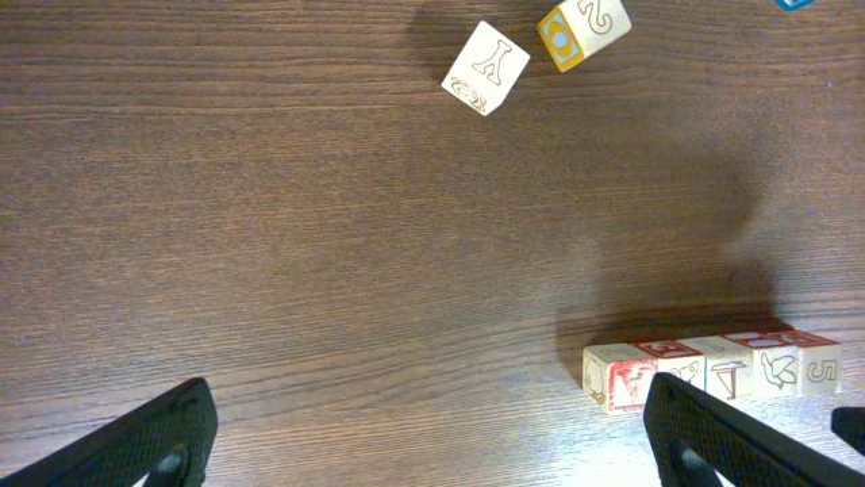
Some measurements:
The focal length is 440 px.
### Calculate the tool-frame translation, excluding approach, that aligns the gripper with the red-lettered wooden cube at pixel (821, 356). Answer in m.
Right by 0.231 m, then down by 0.102 m.

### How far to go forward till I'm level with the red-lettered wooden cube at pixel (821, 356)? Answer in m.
0.133 m.

